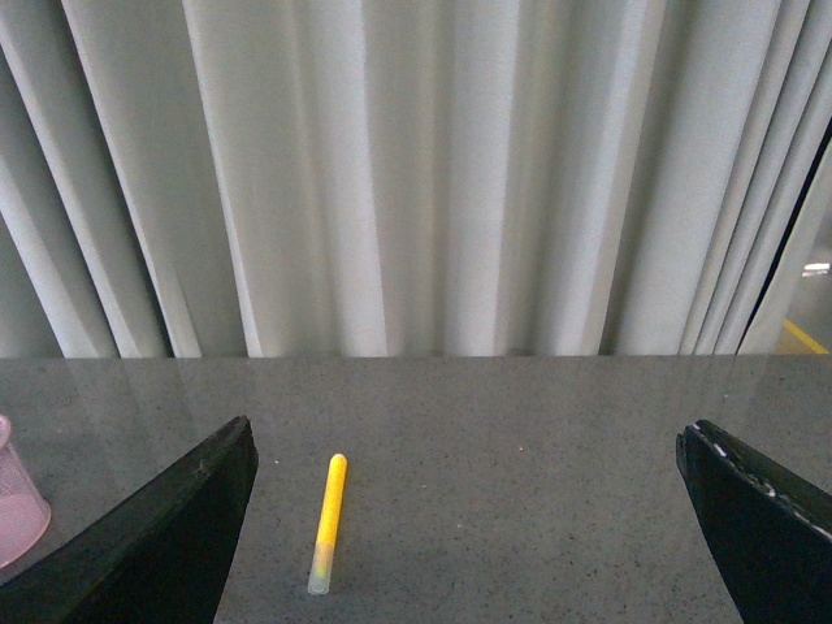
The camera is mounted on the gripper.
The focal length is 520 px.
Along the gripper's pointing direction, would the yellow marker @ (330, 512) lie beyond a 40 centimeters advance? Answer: no
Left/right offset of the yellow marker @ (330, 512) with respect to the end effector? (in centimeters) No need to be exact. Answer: 8 to the left
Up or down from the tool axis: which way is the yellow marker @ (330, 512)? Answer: down
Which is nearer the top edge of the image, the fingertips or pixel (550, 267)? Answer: pixel (550, 267)
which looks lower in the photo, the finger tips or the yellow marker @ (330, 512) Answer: the yellow marker @ (330, 512)
